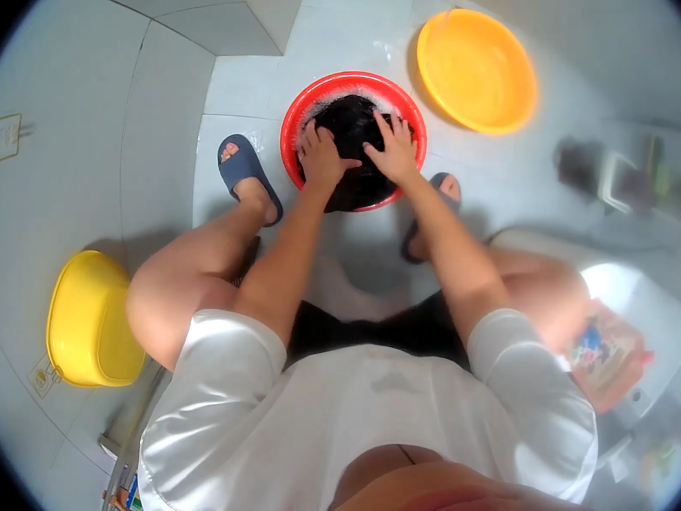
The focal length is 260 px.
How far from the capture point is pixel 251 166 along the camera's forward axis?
27.21 inches

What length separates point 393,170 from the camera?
492 millimetres

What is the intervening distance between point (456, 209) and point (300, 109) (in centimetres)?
52.3

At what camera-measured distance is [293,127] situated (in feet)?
2.002

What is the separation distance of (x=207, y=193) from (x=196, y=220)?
108mm

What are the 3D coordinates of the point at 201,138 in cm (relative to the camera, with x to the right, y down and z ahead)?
(-43.8, -35.9, 67.5)

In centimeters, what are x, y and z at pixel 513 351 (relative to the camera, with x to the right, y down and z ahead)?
(19.2, 10.9, 23.4)

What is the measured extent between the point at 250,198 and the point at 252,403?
20.94 inches

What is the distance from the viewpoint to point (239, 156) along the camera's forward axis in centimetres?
67.0

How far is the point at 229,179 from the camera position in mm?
678

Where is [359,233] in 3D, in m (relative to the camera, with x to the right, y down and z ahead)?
(0.055, -0.064, 0.768)

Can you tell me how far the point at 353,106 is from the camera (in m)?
0.585

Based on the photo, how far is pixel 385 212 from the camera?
2.590 ft

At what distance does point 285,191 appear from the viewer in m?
0.801

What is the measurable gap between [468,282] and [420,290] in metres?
0.503

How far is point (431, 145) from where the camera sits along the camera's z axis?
0.717 m
